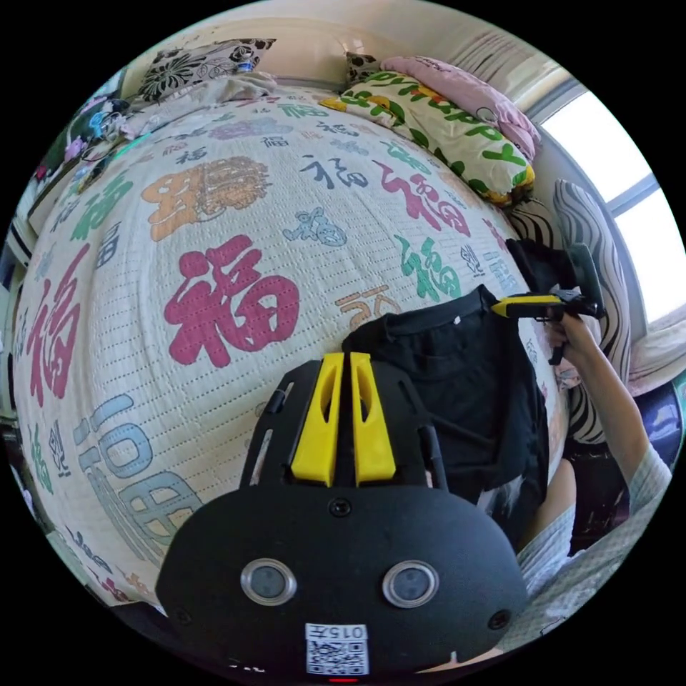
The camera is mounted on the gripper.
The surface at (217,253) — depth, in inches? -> Approx. 8.0 inches.
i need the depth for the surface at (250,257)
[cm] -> Approx. 21.6 centimeters.
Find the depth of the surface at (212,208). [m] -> Approx. 0.213 meters.
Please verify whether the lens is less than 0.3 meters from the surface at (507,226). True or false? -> False.
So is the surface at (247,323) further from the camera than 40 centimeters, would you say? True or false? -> False.
